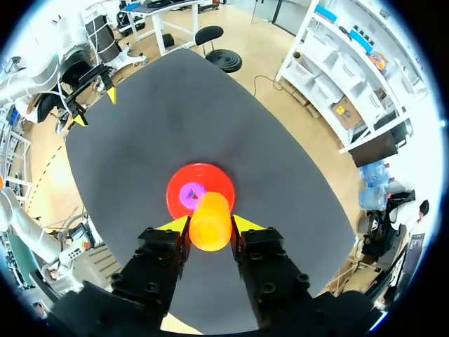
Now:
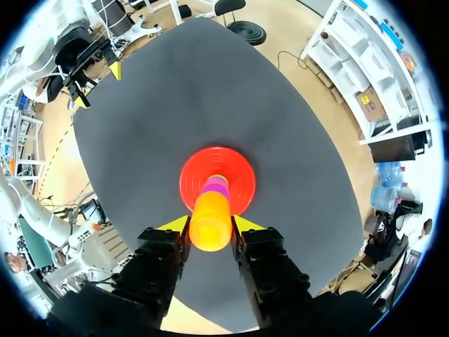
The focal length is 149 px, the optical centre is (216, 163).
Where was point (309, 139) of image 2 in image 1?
[281, 151]
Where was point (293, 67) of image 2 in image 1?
[269, 90]
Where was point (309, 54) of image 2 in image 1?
[284, 75]
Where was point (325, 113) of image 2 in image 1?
[303, 130]
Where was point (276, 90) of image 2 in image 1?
[249, 111]
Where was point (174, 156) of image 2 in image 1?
[160, 173]
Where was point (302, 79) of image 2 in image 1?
[278, 101]
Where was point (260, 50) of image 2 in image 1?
[236, 78]
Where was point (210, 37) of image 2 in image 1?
[190, 66]
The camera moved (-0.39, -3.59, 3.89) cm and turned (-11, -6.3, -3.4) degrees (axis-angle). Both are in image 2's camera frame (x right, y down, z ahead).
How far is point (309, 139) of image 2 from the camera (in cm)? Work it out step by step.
In image 1: (281, 151)
Lens distortion: too large to triangulate
Estimated depth ~ 33.1 cm
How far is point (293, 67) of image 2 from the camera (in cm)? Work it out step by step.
In image 1: (269, 90)
Lens distortion: too large to triangulate
Estimated depth ~ 108.4 cm
